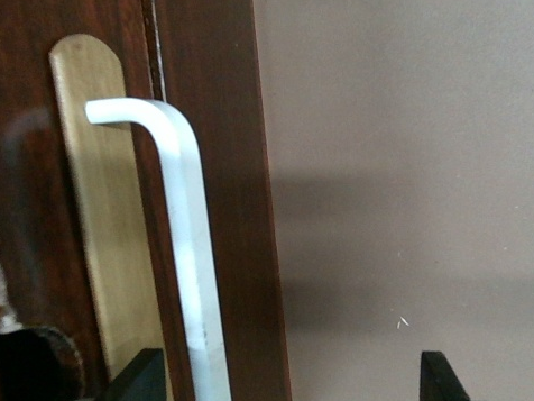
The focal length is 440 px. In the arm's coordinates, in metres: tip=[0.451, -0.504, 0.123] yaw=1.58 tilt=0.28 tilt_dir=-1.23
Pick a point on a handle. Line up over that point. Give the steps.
Handle: at (171, 129)
Going straight down, the gripper lands at: (357, 267)
Offset right in the image ≈ -0.028 m
Offset up in the image ≈ 0.091 m
Image right, in the arm's axes = (cos(yaw), sin(yaw)) = (cos(1.58), sin(1.58)) = (-0.009, 1.000)
Image up, in the arm's axes = (-sin(yaw), cos(yaw)) = (-1.000, -0.009)
Move = offset right × image right + offset up × image up = -0.028 × (-0.009, 1.000) + 0.091 × (-1.000, -0.009) = (-0.091, -0.029) m
Target = tip + move = (0.451, -0.504) + (-0.091, -0.029) = (0.360, -0.533) m
Distance to move = √((-0.091)² + (-0.029)²) = 0.096 m
Lined up to begin with (within 0.02 m)? 0.096 ≥ 0.02, so no
